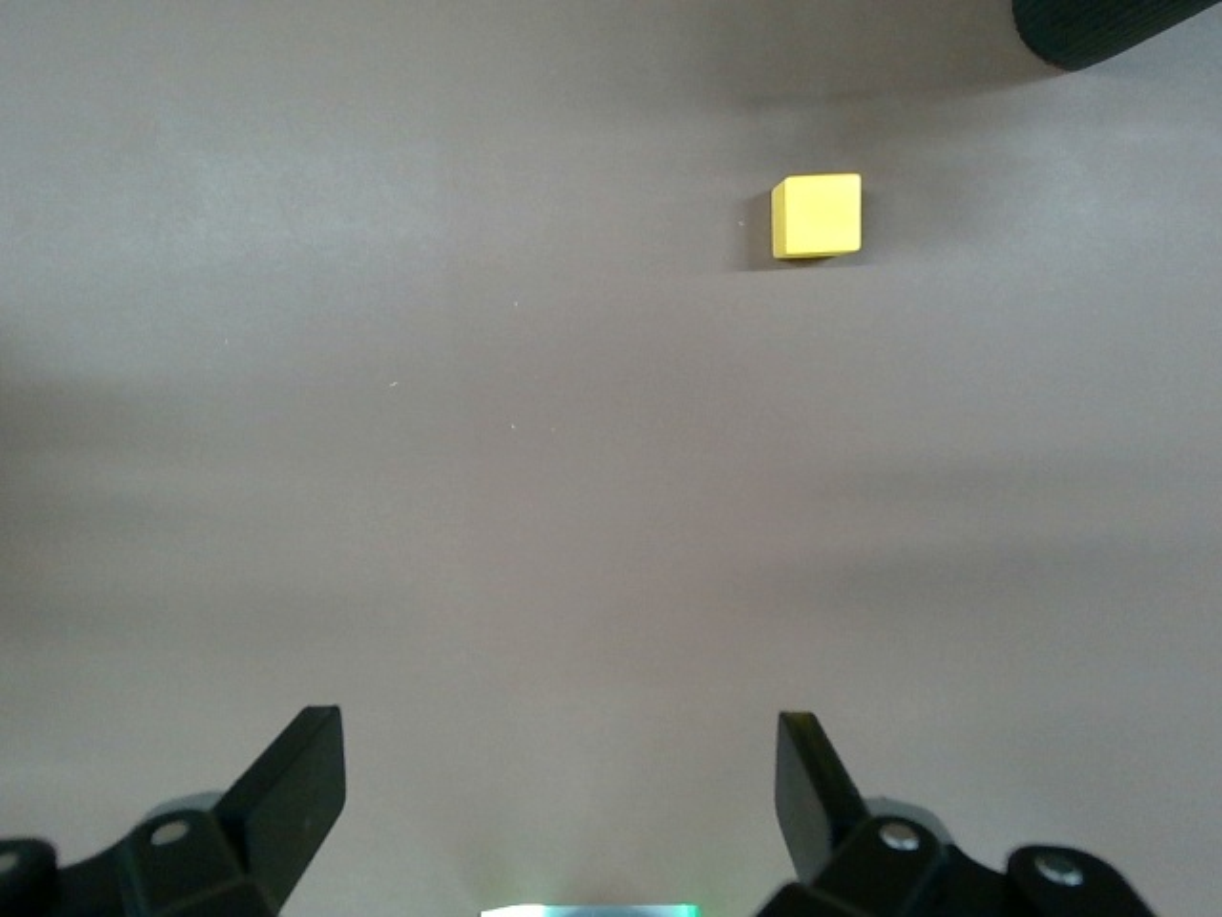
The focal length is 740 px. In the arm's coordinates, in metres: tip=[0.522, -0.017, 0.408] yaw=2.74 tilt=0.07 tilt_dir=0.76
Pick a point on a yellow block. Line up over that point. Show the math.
Yellow block: pixel (816, 209)
Spot straight below the gripper: (610, 443)
Offset right in the picture: about 0.139 m
Offset up in the picture: about 0.162 m
Picture right, in the arm's axes = (cos(yaw), sin(yaw)) = (cos(2.74), sin(2.74)) = (-0.920, 0.391)
Picture up, in the arm's axes = (-sin(yaw), cos(yaw)) = (-0.391, -0.920)
Move = offset right * picture right + offset up * picture up = 0.139 * (-0.920, 0.391) + 0.162 * (-0.391, -0.920) = (-0.191, -0.095) m
Goal = tip + move = (0.522, -0.017) + (-0.191, -0.095) = (0.331, -0.112) m
Distance to move = sqrt((-0.191)^2 + (-0.095)^2) = 0.213 m
Lined up before moving (within 0.02 m)? 0.213 >= 0.02, so no
